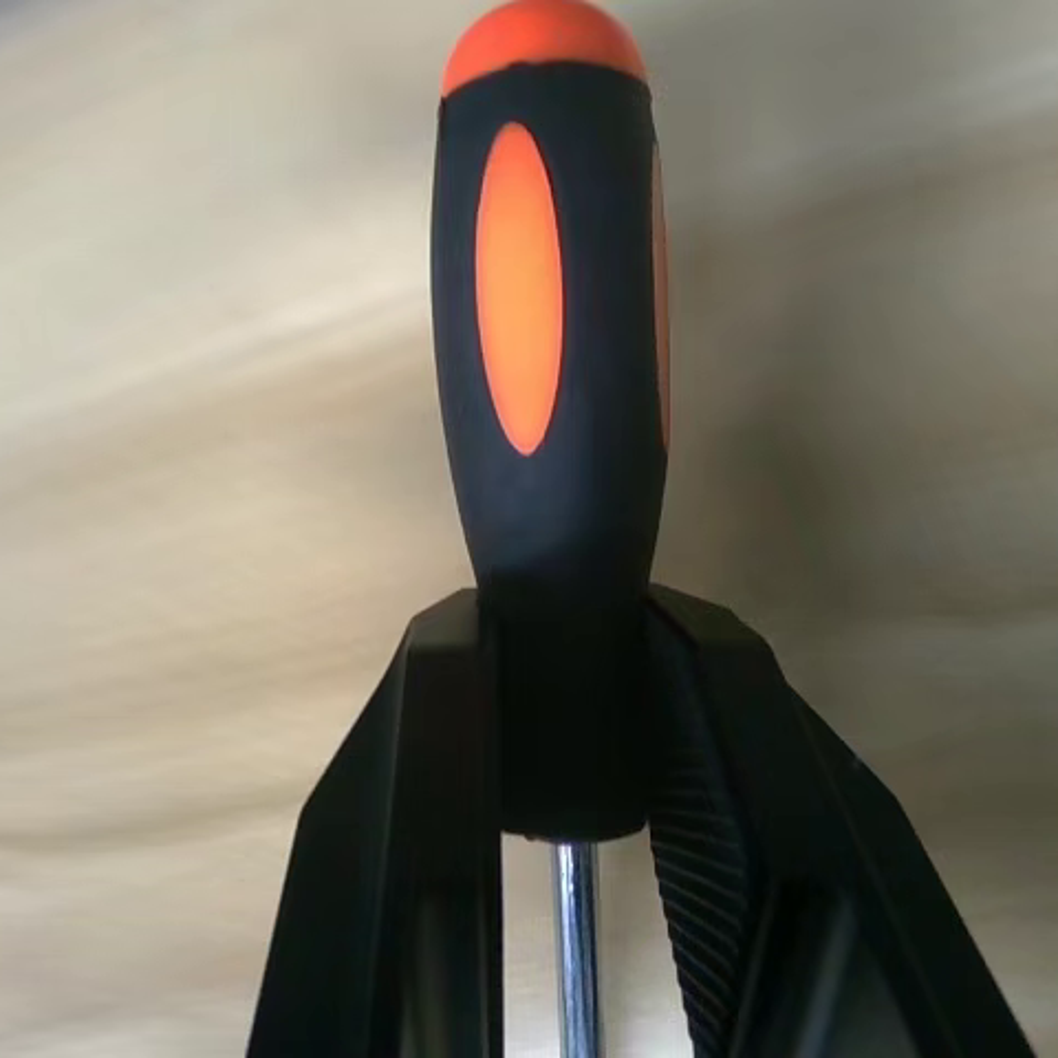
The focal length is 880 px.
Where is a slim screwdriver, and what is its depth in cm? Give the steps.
Position in the image: (547, 375)
Edges: (465, 532), (655, 525)
Size in pixels = sqrt((655 - 465)^2 + (532 - 525)^2) = 190 px
Actual size ≈ 1.9 cm
Distance from the camera = focal length * actual size / size in pixels = 880 * 1.9 / 190 = 8.8 cm
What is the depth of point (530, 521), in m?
0.085
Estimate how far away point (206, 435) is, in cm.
16.3
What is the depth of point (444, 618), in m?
0.085
